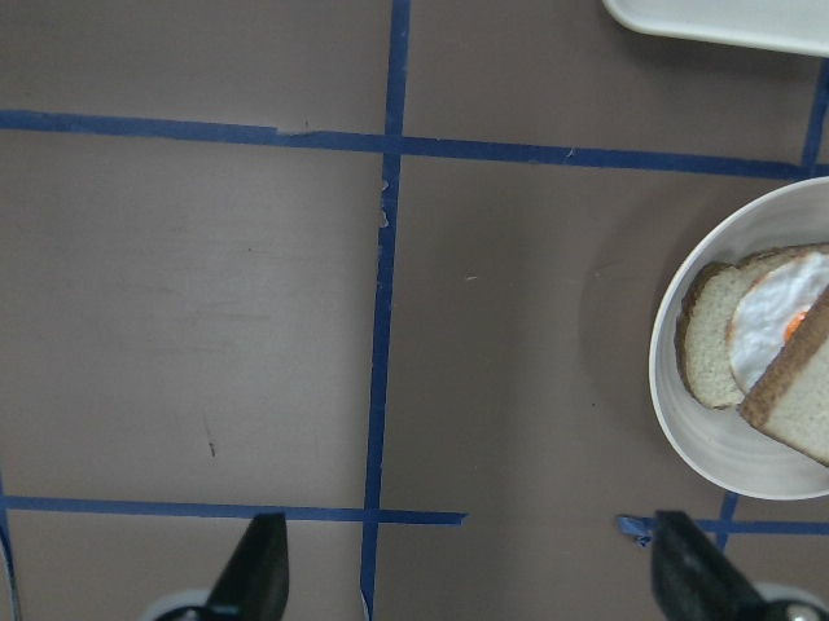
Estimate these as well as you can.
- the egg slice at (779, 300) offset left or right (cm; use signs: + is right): +19.2
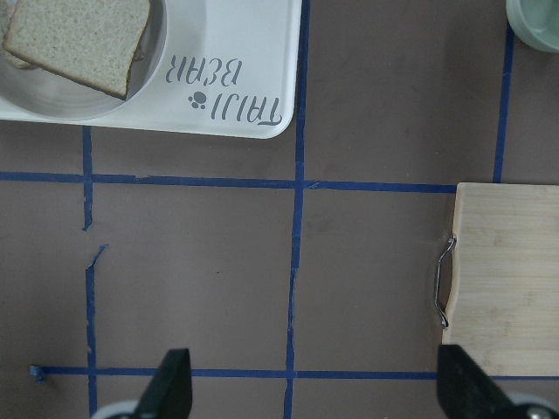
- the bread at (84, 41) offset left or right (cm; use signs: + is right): -20.8
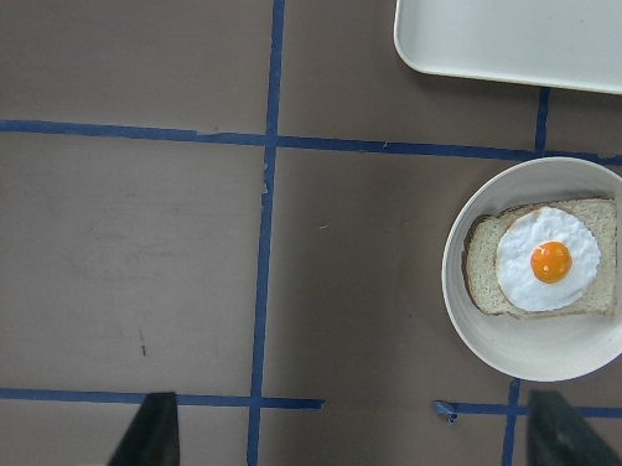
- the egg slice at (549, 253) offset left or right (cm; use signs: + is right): +19.6
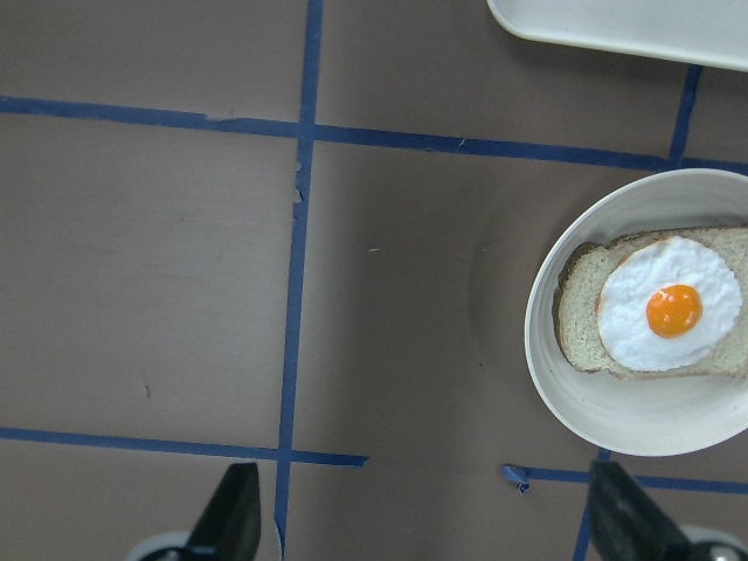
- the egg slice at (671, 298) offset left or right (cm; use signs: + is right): +17.4
